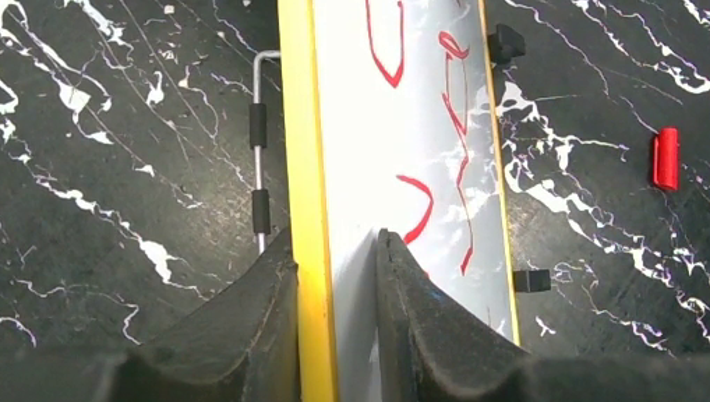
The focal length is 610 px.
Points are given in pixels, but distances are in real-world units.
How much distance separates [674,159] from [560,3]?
132mm

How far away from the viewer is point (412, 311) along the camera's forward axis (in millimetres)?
100

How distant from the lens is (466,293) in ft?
0.81

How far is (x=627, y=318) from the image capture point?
0.40 metres

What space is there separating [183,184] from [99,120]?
0.210ft

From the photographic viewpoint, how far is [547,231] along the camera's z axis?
397 mm

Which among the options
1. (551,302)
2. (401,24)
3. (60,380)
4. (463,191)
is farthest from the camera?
(551,302)

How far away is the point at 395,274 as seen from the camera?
12.0cm

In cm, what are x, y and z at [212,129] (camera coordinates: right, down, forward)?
(-8.8, -4.5, 37.1)

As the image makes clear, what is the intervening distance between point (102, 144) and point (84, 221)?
4.7 cm

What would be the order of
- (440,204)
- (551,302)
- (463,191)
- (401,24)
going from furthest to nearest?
(551,302)
(463,191)
(440,204)
(401,24)

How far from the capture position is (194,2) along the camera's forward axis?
37.7 centimetres

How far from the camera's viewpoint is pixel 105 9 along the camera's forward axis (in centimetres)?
36.8

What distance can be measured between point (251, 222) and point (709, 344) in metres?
0.31

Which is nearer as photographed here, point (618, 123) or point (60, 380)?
point (60, 380)

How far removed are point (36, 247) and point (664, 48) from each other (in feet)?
1.42

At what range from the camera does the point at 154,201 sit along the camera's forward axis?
14.25 inches

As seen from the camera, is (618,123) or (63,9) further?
(618,123)

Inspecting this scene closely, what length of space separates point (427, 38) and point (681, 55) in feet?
0.95

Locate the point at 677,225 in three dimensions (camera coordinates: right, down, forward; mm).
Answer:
(219, 16, 411)

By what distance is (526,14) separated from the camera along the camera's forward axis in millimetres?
409

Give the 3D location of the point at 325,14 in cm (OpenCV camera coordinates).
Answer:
(-0.6, -4.1, 13.2)
